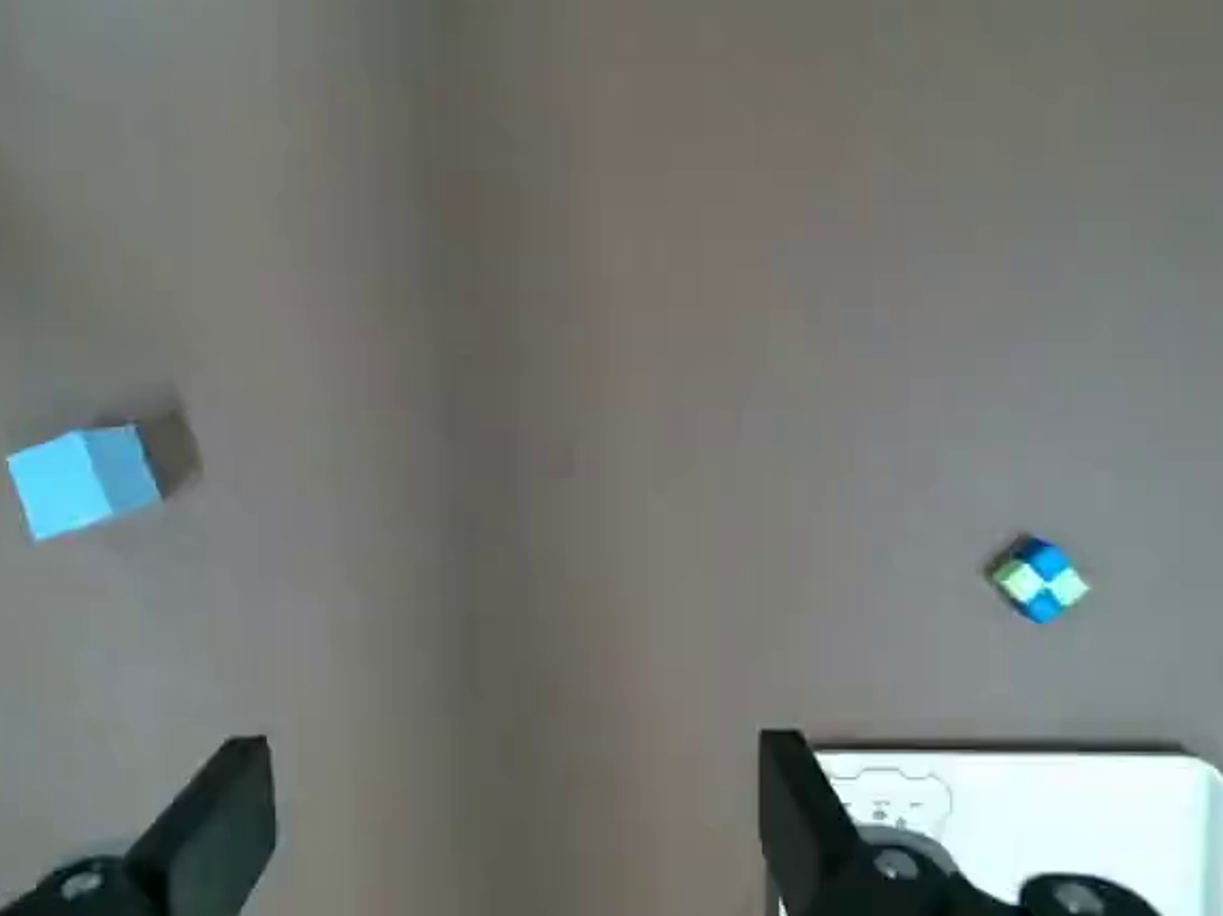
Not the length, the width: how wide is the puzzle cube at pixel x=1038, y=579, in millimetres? 50 mm wide.
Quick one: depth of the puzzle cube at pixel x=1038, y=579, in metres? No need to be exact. Approximately 0.55 m.
